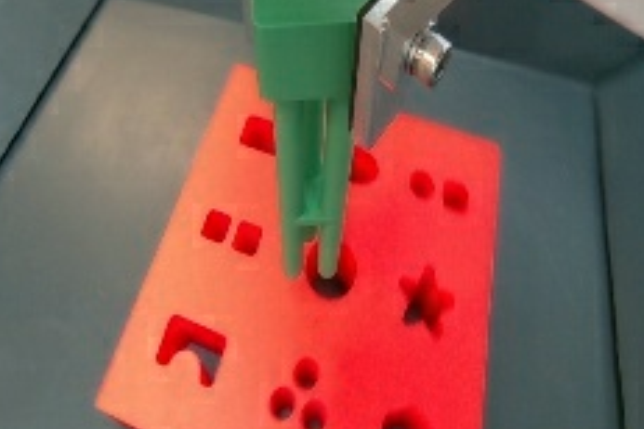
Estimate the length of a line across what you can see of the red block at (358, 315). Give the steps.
True size ≈ 22.8 cm
Opposite edges: (157, 256), (486, 353)
Size in the image = √((486 - 157)² + (353 - 256)²) = 343 px
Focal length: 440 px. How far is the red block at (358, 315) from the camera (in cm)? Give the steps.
Distance = focal length · true size / size in the image = 440 · 22.8 / 343 = 29.2 cm
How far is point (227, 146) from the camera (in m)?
0.350
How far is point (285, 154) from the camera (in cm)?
17.1
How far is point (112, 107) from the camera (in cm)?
43.4
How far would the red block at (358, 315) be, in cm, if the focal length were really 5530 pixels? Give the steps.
Distance = focal length · true size / size in the image = 5530 · 22.8 / 343 = 367.6 cm
